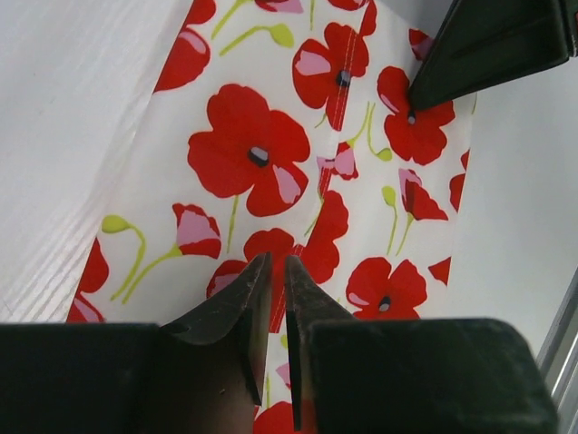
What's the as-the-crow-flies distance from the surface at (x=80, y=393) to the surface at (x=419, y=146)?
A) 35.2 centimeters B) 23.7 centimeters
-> B
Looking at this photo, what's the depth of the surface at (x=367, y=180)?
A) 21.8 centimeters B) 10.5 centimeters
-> A
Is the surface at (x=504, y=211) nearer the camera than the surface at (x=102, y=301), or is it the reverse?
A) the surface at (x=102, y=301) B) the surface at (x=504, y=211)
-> A
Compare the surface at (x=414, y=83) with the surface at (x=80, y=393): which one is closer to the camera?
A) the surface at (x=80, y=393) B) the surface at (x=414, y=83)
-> A
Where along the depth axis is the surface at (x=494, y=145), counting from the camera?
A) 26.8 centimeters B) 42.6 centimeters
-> A
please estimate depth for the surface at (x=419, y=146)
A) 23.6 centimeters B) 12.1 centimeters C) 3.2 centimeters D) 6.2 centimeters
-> A
